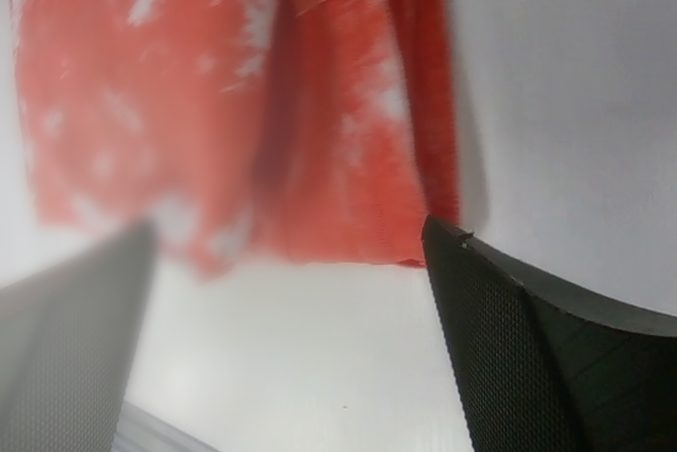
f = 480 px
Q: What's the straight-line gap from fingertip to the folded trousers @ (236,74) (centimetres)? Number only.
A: 9.0
